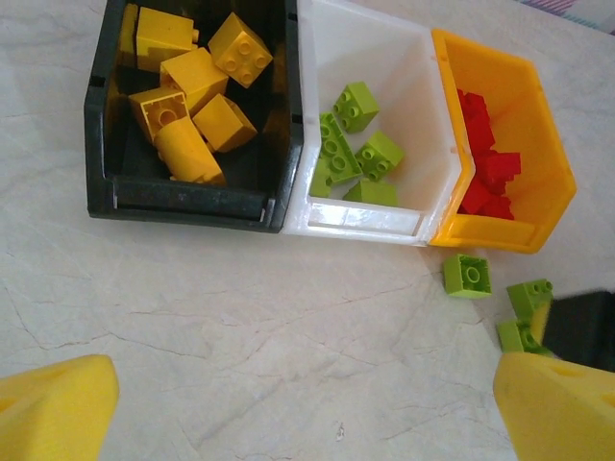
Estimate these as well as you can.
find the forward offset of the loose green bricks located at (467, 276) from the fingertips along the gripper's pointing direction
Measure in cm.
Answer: 19.6 cm
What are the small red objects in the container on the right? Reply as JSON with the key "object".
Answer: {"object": "toy building bricks"}
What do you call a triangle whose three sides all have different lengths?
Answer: A scalene triangle
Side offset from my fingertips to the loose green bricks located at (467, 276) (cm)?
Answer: 13.7 cm to the right
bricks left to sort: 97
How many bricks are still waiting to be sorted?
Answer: There are 97 bricks left to sort.
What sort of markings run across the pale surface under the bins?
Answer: Thin, crack-like marble veins
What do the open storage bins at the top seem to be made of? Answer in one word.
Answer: Plastic
